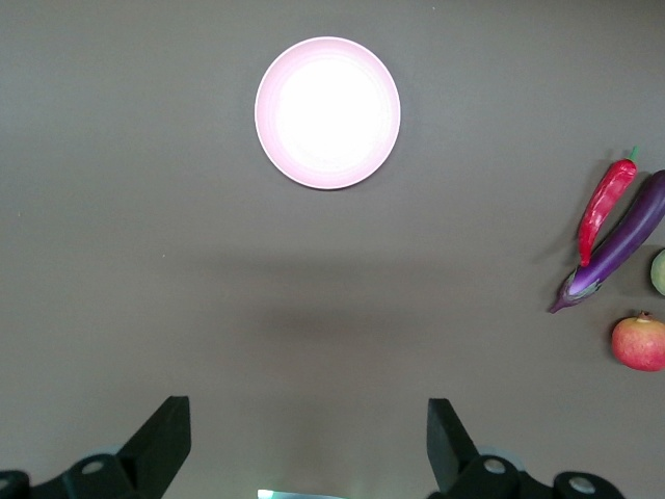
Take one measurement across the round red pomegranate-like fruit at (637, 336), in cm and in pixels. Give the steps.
True size ~ 7.6 cm
Endpoints: (637, 316), (637, 369)
Size in the image = 369 - 316 = 53 px
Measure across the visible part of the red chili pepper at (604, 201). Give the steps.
True size ~ 14.4 cm
Endpoints: (578, 252), (628, 158)
Size in the image = sqrt((628 - 578)**2 + (252 - 158)**2) = 106 px
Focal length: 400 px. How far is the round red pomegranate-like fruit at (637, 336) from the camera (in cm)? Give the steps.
Depth = focal length * true size / size in the image = 400 * 7.6 / 53 = 57.4 cm
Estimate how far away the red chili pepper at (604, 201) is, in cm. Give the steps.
Depth = focal length * true size / size in the image = 400 * 14.4 / 106 = 54.3 cm
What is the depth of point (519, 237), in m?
0.596
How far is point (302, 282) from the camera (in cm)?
61.4
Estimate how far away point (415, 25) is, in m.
0.540
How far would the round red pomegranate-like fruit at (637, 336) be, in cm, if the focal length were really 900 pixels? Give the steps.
Depth = focal length * true size / size in the image = 900 * 7.6 / 53 = 129.1 cm
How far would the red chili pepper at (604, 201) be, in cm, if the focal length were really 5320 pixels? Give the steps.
Depth = focal length * true size / size in the image = 5320 * 14.4 / 106 = 722.7 cm
